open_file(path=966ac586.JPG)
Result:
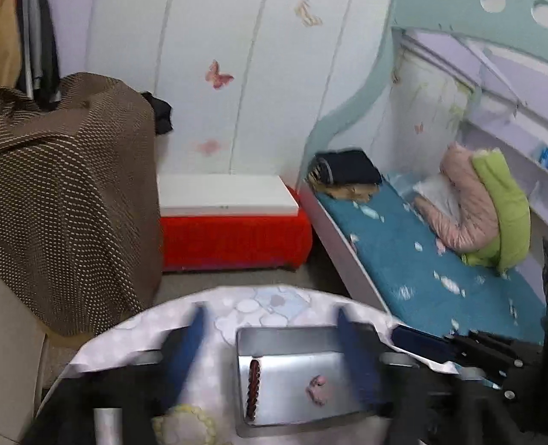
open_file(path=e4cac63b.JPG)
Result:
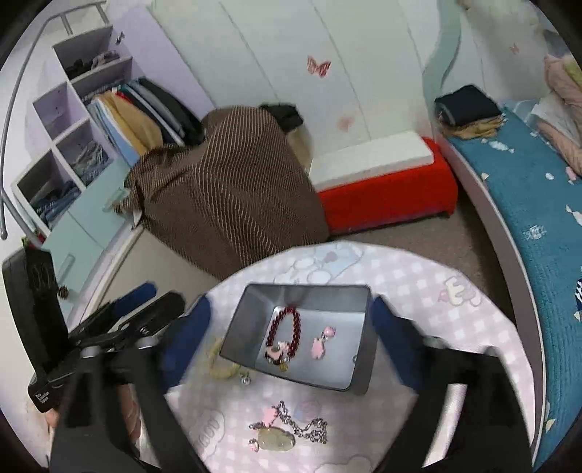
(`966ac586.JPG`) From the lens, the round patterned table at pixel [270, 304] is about 33 cm away.
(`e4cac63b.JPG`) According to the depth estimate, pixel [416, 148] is 88 cm from the camera.
